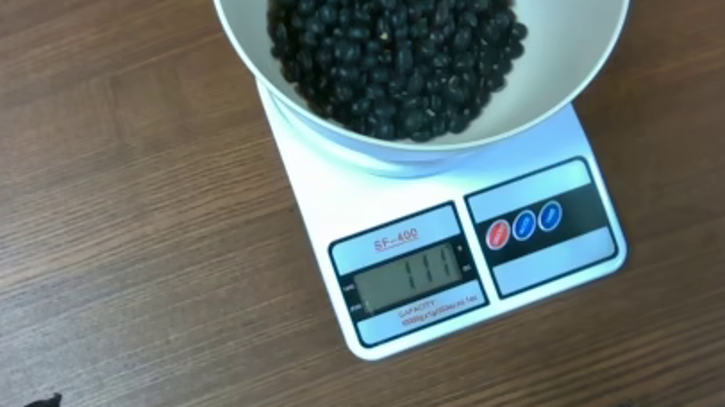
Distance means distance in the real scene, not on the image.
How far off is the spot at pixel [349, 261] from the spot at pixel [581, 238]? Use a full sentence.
The spot at pixel [581, 238] and the spot at pixel [349, 261] are 11.9 cm apart.
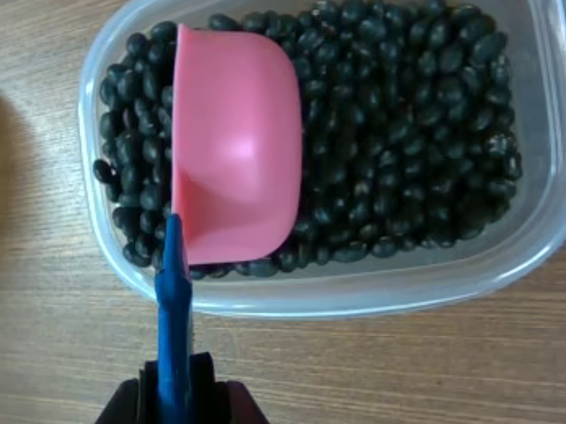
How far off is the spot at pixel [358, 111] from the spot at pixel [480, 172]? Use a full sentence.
The spot at pixel [480, 172] and the spot at pixel [358, 111] are 4.6 cm apart.
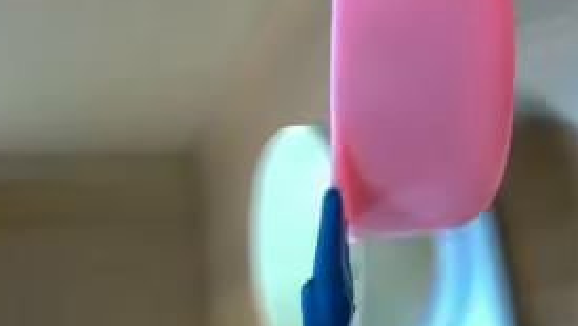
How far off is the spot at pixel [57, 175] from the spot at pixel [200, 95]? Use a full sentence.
The spot at pixel [200, 95] and the spot at pixel [57, 175] are 31.9 cm apart.
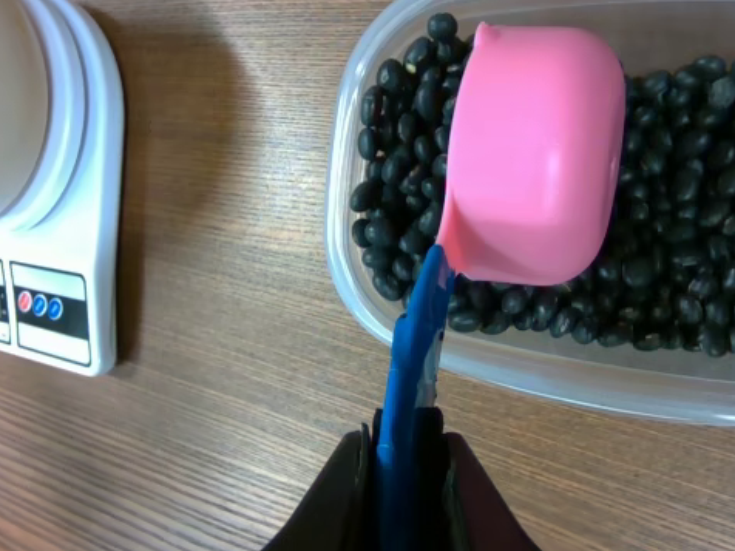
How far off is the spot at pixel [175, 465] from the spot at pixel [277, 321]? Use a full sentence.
The spot at pixel [277, 321] and the spot at pixel [175, 465] are 11.4 cm apart.
